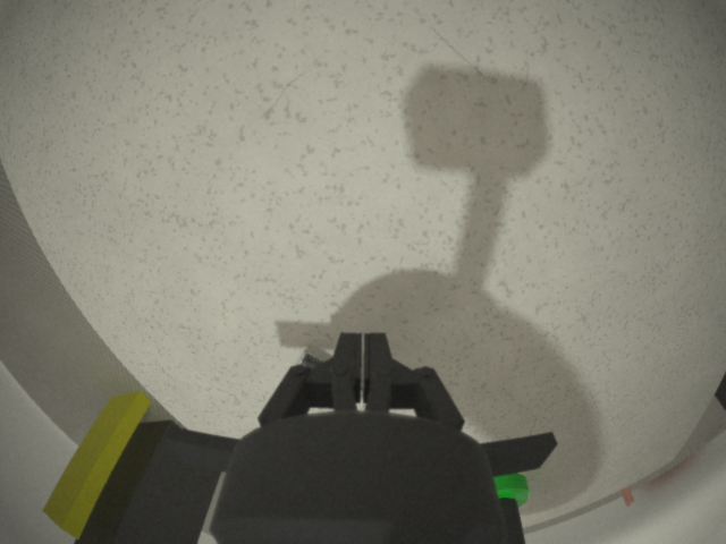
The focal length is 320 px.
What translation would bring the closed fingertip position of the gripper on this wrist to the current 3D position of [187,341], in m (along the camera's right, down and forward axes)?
(-0.104, 0.009, 0.030)

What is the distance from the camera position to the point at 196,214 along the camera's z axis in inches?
5.01

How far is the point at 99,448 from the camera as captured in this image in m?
1.058

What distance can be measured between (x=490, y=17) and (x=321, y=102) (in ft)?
0.236

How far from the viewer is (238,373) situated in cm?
17.4

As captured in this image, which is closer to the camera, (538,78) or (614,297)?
(538,78)

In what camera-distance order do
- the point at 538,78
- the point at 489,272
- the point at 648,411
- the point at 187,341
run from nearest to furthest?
the point at 538,78 → the point at 489,272 → the point at 187,341 → the point at 648,411

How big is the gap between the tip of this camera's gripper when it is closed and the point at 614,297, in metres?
0.138

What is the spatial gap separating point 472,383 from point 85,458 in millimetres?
1988

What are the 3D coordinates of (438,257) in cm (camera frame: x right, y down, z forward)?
(3.2, -0.6, 13.1)

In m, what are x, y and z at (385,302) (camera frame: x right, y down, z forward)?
(0.010, 0.014, 0.143)

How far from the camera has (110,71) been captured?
3.67 inches

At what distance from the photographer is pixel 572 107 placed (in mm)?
95

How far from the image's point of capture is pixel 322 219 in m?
0.126

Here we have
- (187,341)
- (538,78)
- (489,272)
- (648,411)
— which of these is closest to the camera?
(538,78)

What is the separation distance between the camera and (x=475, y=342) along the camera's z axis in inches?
6.00

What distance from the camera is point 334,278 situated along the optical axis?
13.9 centimetres

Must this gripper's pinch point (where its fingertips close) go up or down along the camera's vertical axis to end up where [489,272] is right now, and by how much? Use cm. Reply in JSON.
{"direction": "up", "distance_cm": 3.2}

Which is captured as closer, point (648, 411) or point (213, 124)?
point (213, 124)

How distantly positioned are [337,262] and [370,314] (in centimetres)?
3.0

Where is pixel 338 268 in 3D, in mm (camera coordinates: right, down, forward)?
(-10, -2, 136)

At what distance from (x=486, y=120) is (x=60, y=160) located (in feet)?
0.710

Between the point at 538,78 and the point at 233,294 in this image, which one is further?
the point at 233,294

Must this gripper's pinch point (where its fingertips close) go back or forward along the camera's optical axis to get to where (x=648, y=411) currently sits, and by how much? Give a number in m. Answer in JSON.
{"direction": "forward", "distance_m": 0.056}

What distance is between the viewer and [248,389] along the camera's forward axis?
0.594ft

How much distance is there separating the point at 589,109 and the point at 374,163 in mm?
93

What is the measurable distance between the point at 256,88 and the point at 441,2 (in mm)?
76
